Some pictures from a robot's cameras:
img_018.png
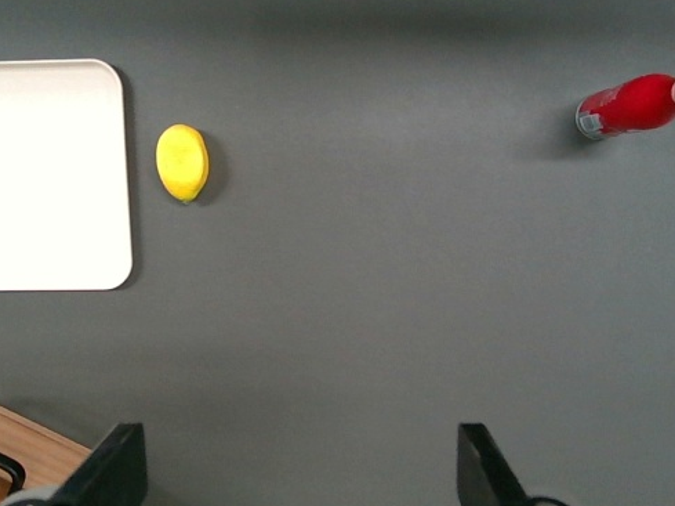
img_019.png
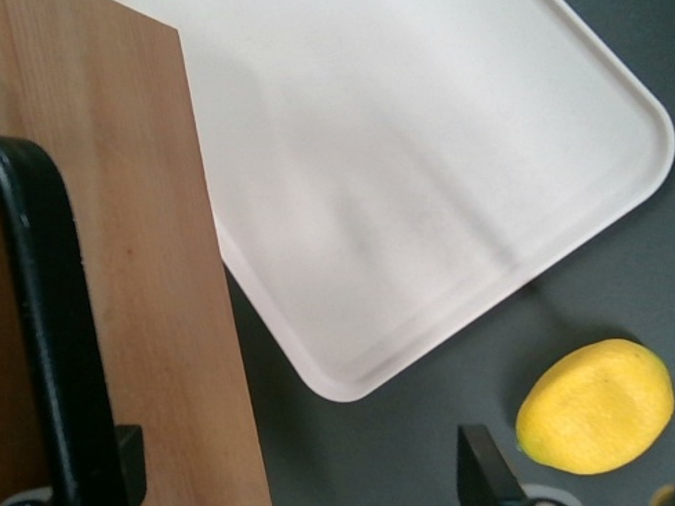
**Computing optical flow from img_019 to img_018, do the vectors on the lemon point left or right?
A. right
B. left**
B

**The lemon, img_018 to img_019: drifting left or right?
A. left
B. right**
B

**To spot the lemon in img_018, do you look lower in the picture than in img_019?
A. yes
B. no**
B

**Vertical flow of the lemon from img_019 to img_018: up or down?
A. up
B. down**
A

